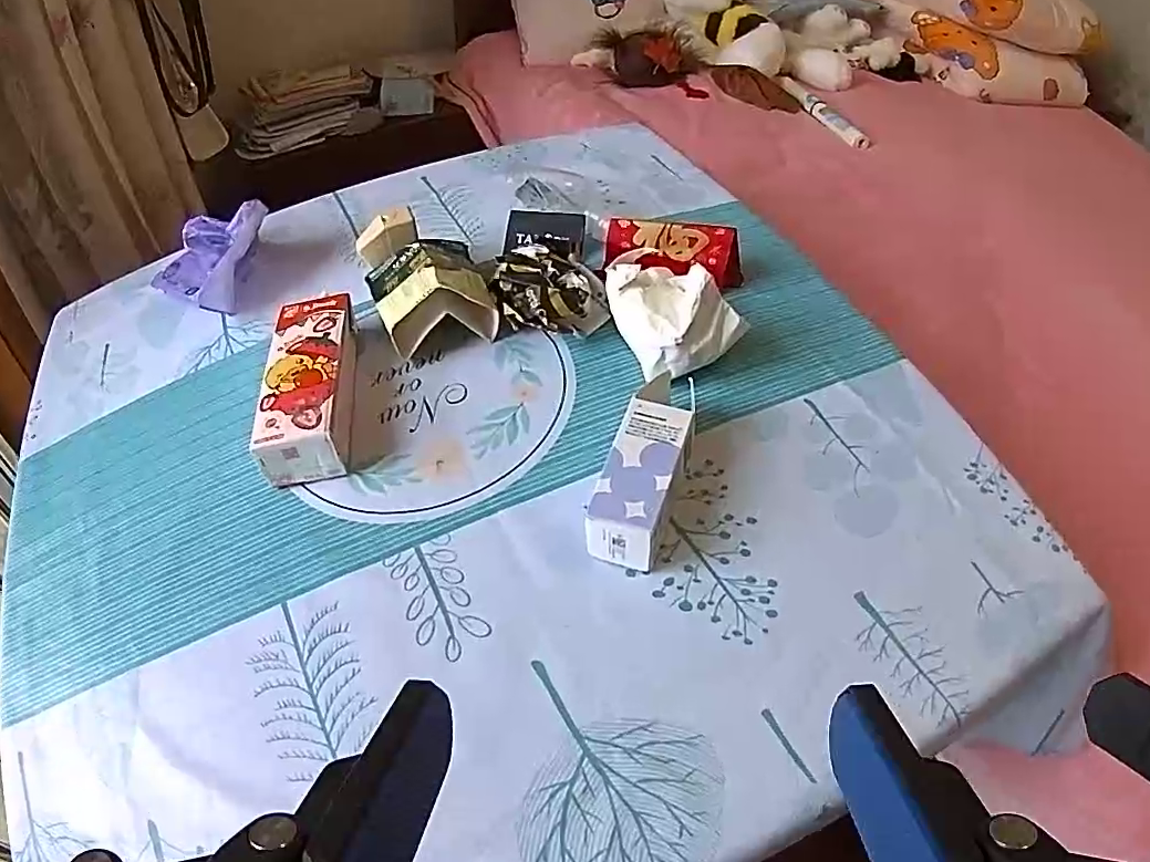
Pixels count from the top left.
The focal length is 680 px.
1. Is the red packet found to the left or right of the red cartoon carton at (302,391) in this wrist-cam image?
right
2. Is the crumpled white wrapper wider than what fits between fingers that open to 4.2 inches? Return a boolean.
False
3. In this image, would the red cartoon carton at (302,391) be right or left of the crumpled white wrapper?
left
